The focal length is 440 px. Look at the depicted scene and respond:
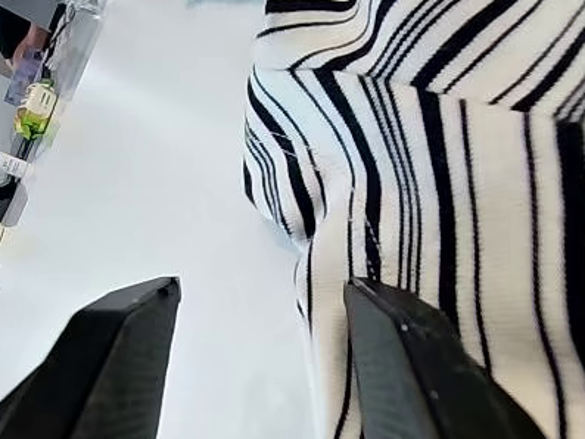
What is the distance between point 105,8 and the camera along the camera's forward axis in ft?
2.35

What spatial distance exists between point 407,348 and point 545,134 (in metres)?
0.06

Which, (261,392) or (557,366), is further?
(261,392)

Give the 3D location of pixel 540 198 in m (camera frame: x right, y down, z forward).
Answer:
(0.050, -0.004, 0.093)

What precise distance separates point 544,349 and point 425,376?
0.03 metres

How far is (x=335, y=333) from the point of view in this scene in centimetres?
10.2

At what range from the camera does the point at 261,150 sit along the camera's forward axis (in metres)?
0.15

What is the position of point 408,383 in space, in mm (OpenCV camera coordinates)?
(17, 24, 62)

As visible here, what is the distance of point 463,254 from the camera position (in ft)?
0.31

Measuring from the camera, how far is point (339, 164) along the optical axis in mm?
126

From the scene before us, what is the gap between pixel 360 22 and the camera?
0.14 meters

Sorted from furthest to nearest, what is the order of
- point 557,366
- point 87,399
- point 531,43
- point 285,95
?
point 285,95
point 531,43
point 557,366
point 87,399

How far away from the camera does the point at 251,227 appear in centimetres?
15.8

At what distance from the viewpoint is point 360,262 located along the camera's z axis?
0.11 m

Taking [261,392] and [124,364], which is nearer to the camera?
[124,364]

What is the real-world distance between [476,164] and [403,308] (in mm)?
41

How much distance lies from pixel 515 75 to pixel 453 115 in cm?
1.6

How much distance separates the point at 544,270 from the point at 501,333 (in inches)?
0.56

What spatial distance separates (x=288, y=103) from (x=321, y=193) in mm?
40

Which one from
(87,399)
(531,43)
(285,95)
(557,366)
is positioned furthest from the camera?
(285,95)

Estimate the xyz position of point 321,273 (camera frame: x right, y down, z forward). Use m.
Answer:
(0.007, 0.013, 0.110)

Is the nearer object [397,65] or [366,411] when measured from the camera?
[366,411]

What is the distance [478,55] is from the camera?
115mm
